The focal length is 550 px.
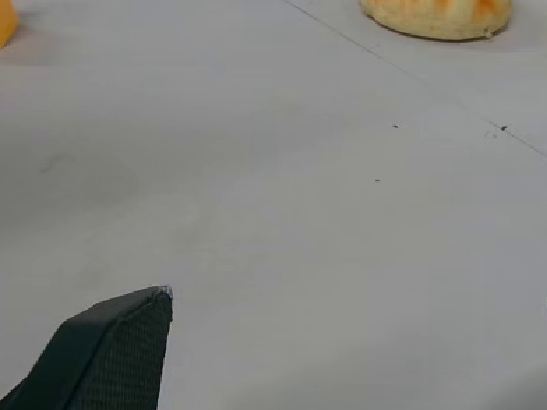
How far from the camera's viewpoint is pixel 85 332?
0.075 meters

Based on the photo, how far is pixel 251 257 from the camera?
0.207m

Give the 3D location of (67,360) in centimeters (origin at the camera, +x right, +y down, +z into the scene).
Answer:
(-2.5, 1.9, 6.9)

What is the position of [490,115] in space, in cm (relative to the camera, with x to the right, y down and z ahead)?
(11.5, -4.7, 28.7)

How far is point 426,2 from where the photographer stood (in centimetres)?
32.7

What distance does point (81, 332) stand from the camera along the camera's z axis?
7.5 centimetres

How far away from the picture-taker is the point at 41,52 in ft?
1.052

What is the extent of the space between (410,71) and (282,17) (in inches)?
3.76

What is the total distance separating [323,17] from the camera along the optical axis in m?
0.361

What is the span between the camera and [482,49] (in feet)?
1.116

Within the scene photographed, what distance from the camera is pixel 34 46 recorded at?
0.325 metres

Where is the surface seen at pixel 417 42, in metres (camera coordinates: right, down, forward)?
(0.090, -0.100, 0.342)

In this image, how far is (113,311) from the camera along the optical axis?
8.2 cm
